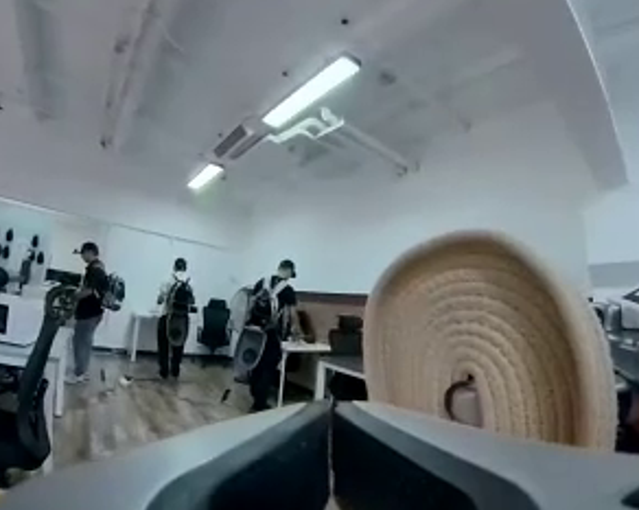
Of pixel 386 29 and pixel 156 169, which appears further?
pixel 156 169

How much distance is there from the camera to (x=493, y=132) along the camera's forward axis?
2.717 meters

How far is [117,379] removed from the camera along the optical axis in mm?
3513

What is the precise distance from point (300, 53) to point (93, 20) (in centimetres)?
213.3

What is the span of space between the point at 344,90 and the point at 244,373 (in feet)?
9.862

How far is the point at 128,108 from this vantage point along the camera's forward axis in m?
3.644

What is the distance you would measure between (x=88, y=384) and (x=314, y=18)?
167.96 inches

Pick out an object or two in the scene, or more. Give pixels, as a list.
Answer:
- lid (489, 342)

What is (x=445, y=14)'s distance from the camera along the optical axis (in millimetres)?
1964

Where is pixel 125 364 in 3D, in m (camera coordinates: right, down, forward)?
(-2.777, 1.585, 4.255)

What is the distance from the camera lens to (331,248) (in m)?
4.314

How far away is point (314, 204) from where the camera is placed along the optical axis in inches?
187.61

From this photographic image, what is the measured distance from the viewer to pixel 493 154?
106.16 inches

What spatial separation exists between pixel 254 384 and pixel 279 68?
3.253 meters

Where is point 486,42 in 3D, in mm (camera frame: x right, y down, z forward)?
(1274, -1617, 2078)

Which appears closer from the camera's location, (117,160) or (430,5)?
(430,5)

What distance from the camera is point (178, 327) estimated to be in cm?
410.1

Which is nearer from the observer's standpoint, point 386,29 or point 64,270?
point 386,29
